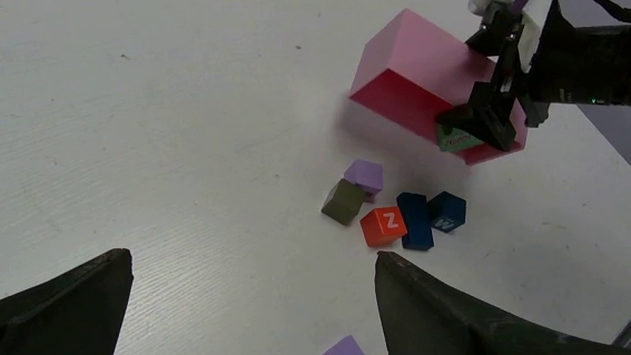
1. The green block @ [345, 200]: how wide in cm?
~3.2 cm
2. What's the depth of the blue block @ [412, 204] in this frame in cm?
~46.2 cm
